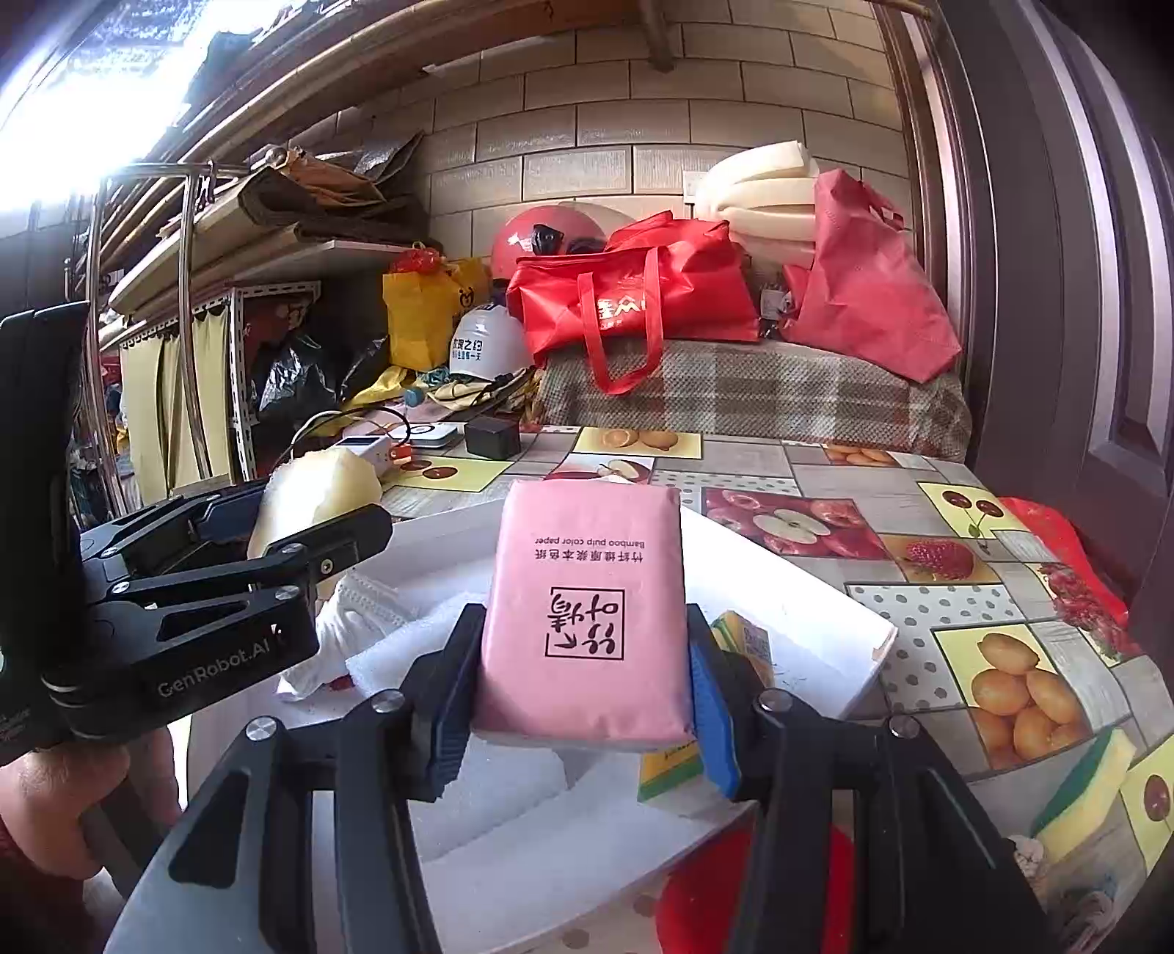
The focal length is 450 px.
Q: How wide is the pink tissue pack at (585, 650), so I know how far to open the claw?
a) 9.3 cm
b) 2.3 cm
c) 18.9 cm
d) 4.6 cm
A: d)
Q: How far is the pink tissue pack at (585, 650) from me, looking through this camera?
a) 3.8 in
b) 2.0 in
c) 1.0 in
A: a)
